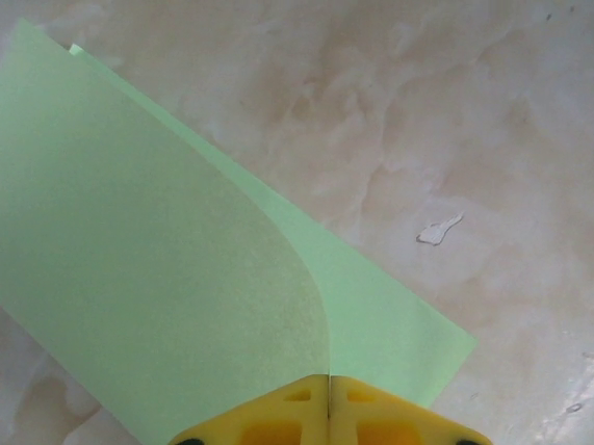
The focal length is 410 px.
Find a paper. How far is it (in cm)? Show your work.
Pixel: (139, 270)
Endpoints: (93, 393), (253, 176)
Size in pixels = √((253 − 93)² + (393 − 176)²) = 270 px
Real size ≈ 9.9 cm
Depth = focal length × real size / size in pixels = 410 × 9.9 / 270 = 15.0 cm
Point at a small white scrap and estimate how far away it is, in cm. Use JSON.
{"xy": [433, 234], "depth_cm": 14.1}
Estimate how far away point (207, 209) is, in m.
0.15
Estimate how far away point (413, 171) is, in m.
0.14
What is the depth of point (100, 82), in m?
0.16
